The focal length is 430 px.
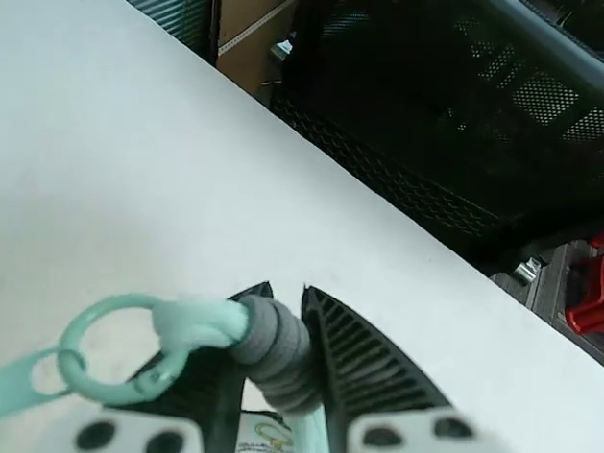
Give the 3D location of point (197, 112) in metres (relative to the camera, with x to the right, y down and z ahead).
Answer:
(-0.094, -0.102, 0.390)

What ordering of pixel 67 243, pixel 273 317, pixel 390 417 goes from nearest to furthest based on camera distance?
pixel 390 417
pixel 273 317
pixel 67 243

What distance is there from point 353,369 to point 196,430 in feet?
0.117

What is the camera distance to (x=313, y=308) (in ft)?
0.399

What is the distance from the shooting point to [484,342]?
0.378 metres

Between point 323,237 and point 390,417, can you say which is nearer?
point 390,417

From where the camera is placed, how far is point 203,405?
8.5cm

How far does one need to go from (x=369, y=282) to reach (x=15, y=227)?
0.261 m

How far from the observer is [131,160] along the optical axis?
13.52 inches

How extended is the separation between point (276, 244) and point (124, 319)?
0.410 feet

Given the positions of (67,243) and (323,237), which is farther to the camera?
(323,237)

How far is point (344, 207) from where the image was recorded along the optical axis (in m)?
0.398

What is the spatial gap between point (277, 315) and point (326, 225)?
10.75 inches

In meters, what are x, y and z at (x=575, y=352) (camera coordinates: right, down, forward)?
(0.262, 0.121, 0.411)

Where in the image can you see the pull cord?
(276, 354)

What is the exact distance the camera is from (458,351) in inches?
14.31

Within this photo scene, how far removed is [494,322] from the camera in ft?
1.290

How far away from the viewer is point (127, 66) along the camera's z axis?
0.387 m
